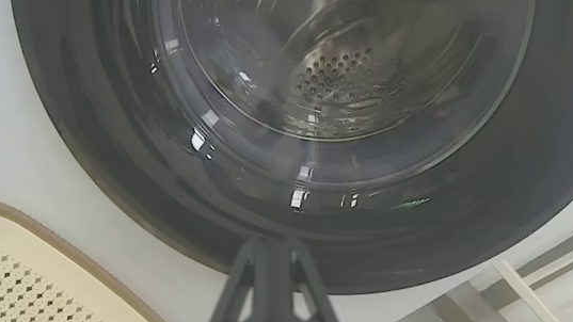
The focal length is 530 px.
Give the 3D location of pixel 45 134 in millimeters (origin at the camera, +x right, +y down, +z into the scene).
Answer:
(-211, -22, 451)

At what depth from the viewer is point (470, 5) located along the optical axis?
0.38 metres

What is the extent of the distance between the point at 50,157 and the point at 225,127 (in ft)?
0.54

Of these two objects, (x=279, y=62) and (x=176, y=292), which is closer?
(x=279, y=62)

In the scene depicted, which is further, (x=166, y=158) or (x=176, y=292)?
(x=176, y=292)

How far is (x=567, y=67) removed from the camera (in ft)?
1.21

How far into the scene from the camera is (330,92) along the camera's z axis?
0.43 meters

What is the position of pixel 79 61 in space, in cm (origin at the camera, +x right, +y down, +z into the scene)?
(-15.5, -7.4, 38.6)

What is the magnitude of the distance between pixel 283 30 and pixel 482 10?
150mm

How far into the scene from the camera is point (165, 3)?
396 mm

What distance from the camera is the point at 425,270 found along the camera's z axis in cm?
44.2

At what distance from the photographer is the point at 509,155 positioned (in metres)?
0.41

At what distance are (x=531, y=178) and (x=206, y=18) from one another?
28.5 centimetres

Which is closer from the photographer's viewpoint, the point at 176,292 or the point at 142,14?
the point at 142,14

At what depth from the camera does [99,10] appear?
375 mm

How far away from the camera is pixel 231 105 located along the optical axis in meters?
0.43

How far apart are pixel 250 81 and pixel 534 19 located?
0.22 metres

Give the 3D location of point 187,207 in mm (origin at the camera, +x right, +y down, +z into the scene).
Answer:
(-82, 40, 434)

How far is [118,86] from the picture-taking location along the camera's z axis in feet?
1.31

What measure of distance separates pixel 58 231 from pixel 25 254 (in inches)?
1.70

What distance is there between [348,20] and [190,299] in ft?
1.07
